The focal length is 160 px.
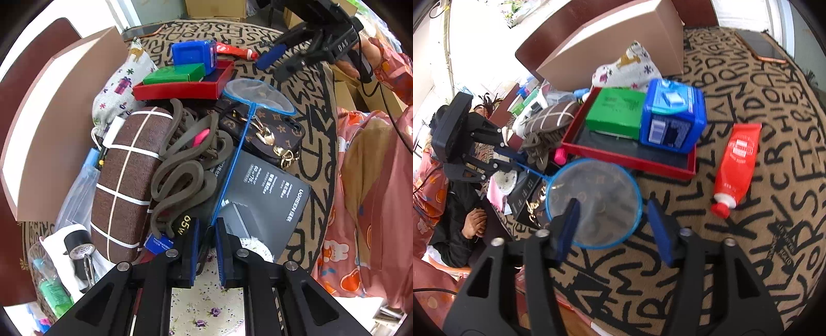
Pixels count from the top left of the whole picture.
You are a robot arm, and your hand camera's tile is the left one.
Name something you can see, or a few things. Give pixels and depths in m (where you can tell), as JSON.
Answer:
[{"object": "grey carton", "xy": [269, 191], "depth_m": 0.121}, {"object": "small blue net", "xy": [259, 97]}, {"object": "brown patterned pouch", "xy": [271, 129], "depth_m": 0.139}]

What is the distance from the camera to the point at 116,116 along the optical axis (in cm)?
15.8

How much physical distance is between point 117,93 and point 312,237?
0.928ft

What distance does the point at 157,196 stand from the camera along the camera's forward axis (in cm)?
10.9

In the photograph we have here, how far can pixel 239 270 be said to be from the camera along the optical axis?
0.07m

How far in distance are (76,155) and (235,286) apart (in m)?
0.24

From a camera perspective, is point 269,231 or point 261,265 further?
point 269,231

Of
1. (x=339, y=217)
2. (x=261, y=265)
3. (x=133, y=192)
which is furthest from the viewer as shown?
(x=339, y=217)

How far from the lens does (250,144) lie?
13.1 centimetres

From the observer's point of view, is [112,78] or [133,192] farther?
[112,78]

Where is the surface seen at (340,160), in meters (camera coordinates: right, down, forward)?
(0.230, -0.036, 0.202)

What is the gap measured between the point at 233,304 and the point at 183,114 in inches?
6.50

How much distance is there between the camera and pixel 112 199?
111mm

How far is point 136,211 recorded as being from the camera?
0.11m

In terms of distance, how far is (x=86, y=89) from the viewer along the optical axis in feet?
0.45

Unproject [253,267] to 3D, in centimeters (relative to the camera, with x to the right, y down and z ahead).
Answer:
(2.2, 4.1, 6.6)

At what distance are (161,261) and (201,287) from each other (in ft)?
0.17

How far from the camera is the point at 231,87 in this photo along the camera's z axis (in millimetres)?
152
